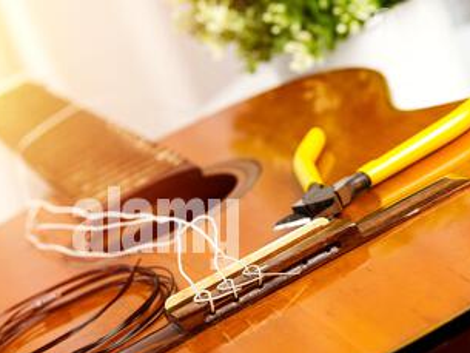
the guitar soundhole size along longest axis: 0.090 metres
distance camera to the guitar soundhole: 0.655 metres
